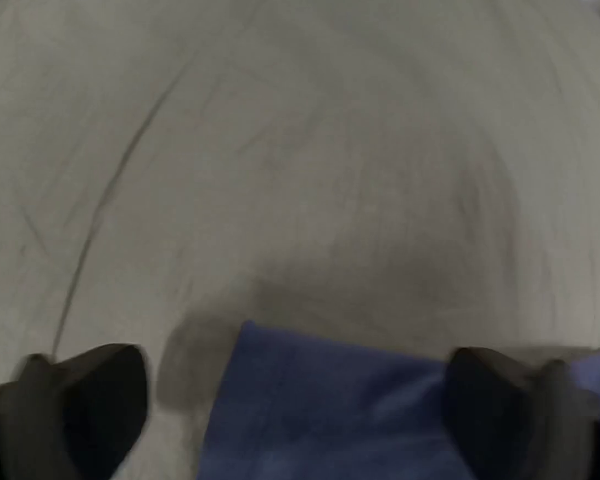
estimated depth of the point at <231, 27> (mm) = 168
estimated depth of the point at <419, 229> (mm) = 136
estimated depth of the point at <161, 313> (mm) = 114
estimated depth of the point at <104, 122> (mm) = 137
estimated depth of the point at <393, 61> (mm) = 171
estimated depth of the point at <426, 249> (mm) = 133
